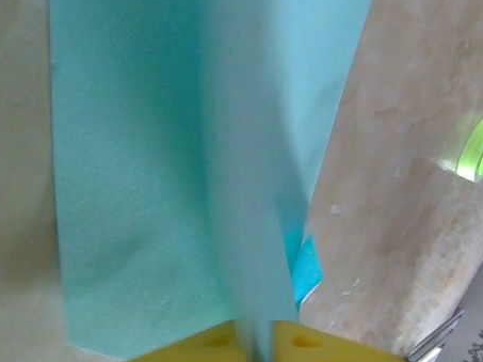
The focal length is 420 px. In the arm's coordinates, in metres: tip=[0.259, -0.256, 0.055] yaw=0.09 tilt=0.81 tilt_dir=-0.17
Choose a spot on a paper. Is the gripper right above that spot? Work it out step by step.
Paper: at (133, 4)
Spot straight below the gripper: (156, 249)
Offset right in the image ≈ 0.007 m, ignoring height (the point only appears left of the landing spot because of the viewpoint)
Offset up in the image ≈ 0.064 m
Image right, in the arm's axes = (cos(yaw), sin(yaw)) = (cos(0.09), sin(0.09)) = (0.996, 0.090)
Image up, in the arm's axes = (-sin(yaw), cos(yaw)) = (-0.090, 0.996)
Move = offset right · image right + offset up · image up = 0.007 · (0.996, 0.090) + 0.064 · (-0.090, 0.996) = (0.001, 0.064) m
New position = tip + move = (0.259, -0.256) + (0.001, 0.064) = (0.260, -0.192) m
Distance to move = √(0.001² + 0.064²) = 0.064 m
Lined up (within 0.02 m)? 0.064 ≥ 0.02, so no
